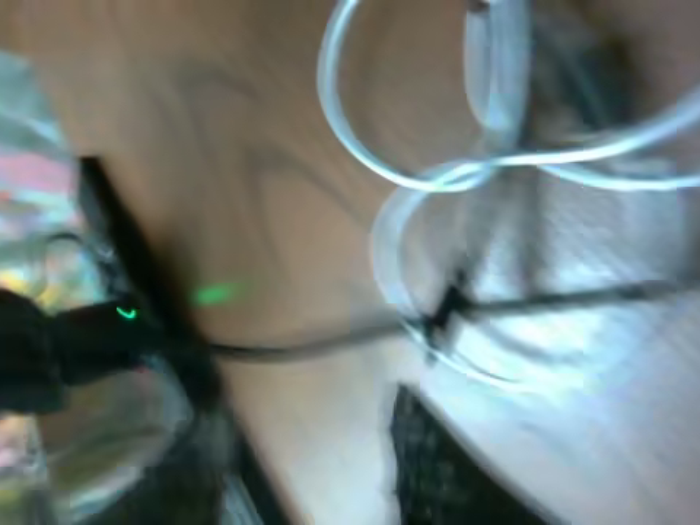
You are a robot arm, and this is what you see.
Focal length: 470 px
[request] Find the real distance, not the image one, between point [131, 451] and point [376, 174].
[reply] 30.8 centimetres
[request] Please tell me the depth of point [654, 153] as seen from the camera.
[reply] 13.5 centimetres
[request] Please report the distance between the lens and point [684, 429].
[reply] 14.2 centimetres
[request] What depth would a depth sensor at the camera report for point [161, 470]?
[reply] 6.3 centimetres
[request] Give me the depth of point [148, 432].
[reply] 36.0 centimetres
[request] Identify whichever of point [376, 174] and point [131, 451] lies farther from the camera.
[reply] point [131, 451]
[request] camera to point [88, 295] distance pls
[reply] 116.6 centimetres
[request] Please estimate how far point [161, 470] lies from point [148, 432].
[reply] 34.3 centimetres
